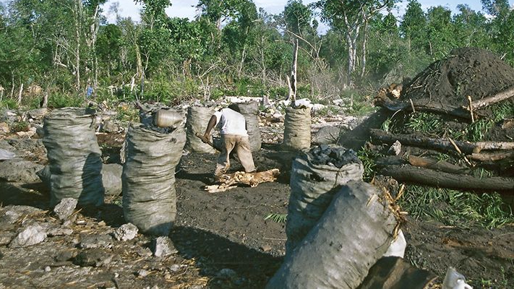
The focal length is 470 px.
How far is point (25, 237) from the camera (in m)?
4.367
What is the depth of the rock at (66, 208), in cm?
504.3
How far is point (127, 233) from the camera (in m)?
4.449
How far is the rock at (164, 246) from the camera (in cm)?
417.6
